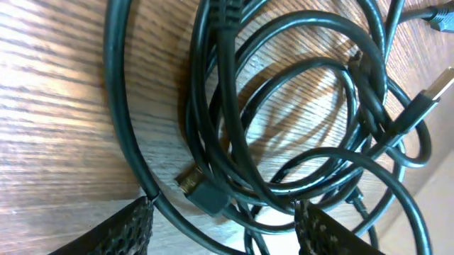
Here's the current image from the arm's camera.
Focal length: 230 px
Query: If y coordinates were measured upward from the bottom edge of the photo, which of the metal-tipped plug @ (201, 190) or the flat USB plug @ (428, 105) would have the larger y?
Result: The flat USB plug
Query: From the viewpoint of someone facing the lens, which side is the flat USB plug @ (428, 105) on when compared to the metal-tipped plug @ (201, 190), left or right?
Result: Left
Query: If pixel rows were numbered from the bottom of the photo upward, which of the flat USB plug @ (428, 105) or the metal-tipped plug @ (201, 190) would sit on a lower-numbered row?
Result: The metal-tipped plug
Query: A crop window is centered on the flat USB plug @ (428, 105). To re-center it on the metal-tipped plug @ (201, 190), which way should it slide, left or right?
Result: Left
